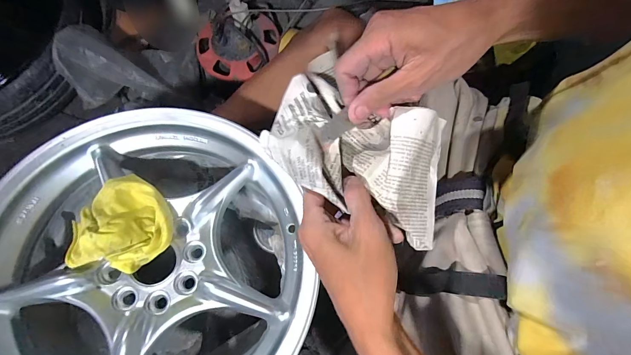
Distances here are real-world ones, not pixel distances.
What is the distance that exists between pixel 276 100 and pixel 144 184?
264mm

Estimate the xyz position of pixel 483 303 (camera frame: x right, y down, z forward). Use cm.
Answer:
(17.8, 13.3, 33.2)

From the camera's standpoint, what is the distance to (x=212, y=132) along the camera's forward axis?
0.448 m

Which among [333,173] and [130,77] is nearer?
[333,173]

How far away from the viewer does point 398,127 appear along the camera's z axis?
28.0 cm

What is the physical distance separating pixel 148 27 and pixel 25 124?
371 mm

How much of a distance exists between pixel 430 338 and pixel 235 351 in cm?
28.8

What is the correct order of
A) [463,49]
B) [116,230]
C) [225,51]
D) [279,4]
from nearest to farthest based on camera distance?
1. [463,49]
2. [116,230]
3. [225,51]
4. [279,4]

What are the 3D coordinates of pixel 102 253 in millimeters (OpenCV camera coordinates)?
(-236, 84, 348)

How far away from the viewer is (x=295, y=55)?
511 mm

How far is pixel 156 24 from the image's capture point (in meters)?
0.801

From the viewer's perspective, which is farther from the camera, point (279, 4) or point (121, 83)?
point (279, 4)

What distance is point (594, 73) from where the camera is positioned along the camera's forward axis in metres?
0.262

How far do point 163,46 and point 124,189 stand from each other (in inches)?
24.40

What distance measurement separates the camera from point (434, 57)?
0.808 feet

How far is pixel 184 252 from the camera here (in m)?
0.398

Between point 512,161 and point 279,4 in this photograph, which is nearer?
point 512,161

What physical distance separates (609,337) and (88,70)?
86.2cm

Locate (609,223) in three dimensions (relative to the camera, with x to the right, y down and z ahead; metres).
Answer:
(0.170, 0.027, 0.181)

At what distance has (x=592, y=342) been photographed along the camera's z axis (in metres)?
0.222

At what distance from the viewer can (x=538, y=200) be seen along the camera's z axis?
0.765ft

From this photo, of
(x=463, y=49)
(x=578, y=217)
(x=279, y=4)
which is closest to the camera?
(x=578, y=217)

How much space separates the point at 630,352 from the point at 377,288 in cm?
16.2
